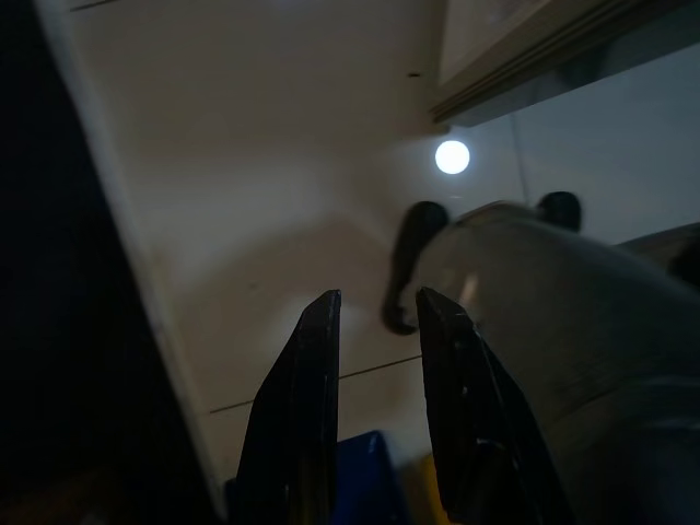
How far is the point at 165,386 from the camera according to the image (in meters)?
0.653

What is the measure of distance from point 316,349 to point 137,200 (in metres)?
0.597

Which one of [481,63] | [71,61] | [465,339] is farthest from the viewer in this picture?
[71,61]

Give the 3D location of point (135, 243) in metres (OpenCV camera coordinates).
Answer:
(-0.300, -0.025, 0.610)

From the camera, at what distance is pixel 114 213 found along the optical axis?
1.966 ft

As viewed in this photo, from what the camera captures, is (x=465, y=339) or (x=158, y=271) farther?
(x=158, y=271)

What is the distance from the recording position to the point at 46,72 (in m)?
0.556

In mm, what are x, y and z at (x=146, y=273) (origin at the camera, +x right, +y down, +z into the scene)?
(-290, 17, 620)

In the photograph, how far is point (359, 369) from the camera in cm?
67.0

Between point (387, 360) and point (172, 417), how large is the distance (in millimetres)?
333

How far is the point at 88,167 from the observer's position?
583 millimetres

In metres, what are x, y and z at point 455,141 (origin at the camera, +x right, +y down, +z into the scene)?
(0.140, -0.165, 0.614)

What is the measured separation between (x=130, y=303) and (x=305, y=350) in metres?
0.625

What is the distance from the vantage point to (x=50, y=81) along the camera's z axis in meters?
0.559

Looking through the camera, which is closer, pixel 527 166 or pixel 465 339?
pixel 465 339

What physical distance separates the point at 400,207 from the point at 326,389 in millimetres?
563

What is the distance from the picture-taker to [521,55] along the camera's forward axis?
303 millimetres

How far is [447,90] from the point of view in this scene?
21.04 inches

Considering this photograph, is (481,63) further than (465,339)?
Yes

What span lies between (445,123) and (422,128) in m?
0.031

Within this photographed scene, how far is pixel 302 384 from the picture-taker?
77 mm

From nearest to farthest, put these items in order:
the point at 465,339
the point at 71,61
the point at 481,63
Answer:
the point at 465,339 → the point at 481,63 → the point at 71,61

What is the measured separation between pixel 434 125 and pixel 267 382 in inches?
22.74
